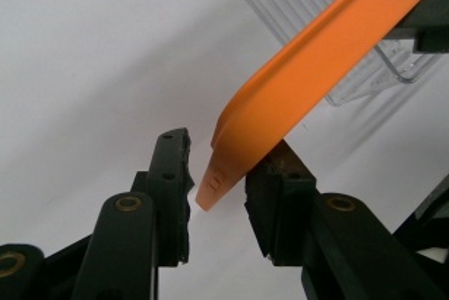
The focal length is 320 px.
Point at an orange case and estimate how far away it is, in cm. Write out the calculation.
Pixel: (294, 79)
Edges: (278, 54), (322, 97)
Apparent size = √((322 - 278)² + (97 - 54)²) = 62 px
Physical size ≈ 1.4 cm
Distance from the camera = focal length · physical size / apparent size = 320 · 1.4 / 62 = 7.2 cm
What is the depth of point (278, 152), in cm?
8.9
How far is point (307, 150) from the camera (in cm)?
26.3
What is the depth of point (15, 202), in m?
0.22
